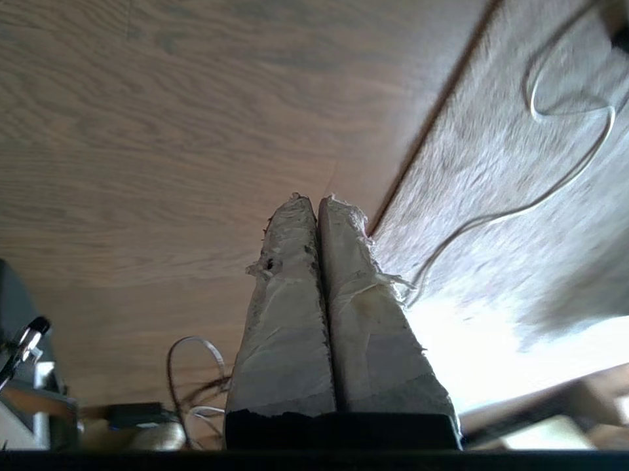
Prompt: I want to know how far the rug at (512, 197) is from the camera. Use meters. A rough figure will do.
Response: 0.93 meters

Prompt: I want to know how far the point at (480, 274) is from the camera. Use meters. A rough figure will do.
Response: 1.16 meters

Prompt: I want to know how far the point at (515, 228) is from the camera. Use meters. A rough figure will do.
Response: 1.05 meters

